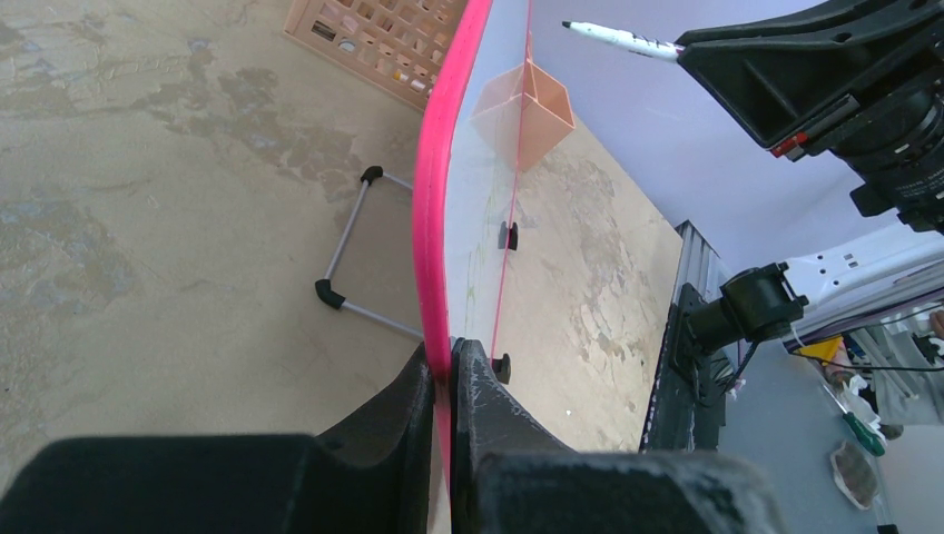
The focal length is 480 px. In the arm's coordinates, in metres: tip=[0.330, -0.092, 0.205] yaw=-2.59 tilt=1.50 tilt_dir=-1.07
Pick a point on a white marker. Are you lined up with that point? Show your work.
White marker: at (664, 50)
Spot straight below the gripper: (269, 483)
Offset right in the image ≈ 0.104 m
Offset up in the image ≈ 0.207 m
Image right, in the arm's axes = (cos(yaw), sin(yaw)) = (cos(-2.59), sin(-2.59)) = (-0.852, -0.524)
Image up, in the arm's axes = (-sin(yaw), cos(yaw)) = (0.524, -0.852)
Move = offset right × image right + offset up × image up = 0.104 × (-0.852, -0.524) + 0.207 × (0.524, -0.852) = (0.020, -0.231) m
Goal = tip + move = (0.330, -0.092) + (0.020, -0.231) = (0.350, -0.323) m
Distance to move = √(0.020² + (-0.231)²) = 0.232 m
Lined up (within 0.02 m)? 0.232 ≥ 0.02, so no
